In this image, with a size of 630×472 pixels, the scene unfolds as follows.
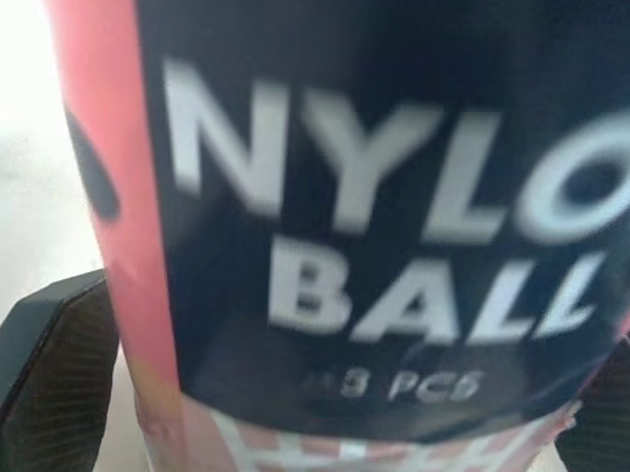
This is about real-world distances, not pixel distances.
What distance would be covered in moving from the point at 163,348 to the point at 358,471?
0.082 feet

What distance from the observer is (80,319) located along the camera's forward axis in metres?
0.07

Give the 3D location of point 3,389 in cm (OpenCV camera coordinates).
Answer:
(-3.4, 1.7, 5.4)

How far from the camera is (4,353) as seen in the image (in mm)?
58

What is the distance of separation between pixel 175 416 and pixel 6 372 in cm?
2.0

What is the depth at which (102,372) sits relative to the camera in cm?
7.5

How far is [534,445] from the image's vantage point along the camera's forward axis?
6.3cm

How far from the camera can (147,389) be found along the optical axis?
5.8 cm

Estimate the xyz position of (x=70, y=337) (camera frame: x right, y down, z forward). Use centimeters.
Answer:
(-3.1, 1.3, 6.6)

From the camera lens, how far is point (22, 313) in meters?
0.06

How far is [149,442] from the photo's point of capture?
68mm

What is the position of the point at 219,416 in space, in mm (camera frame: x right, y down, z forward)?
(-10, 19, 56)

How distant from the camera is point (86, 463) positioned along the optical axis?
70 mm

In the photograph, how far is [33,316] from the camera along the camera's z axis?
0.205ft
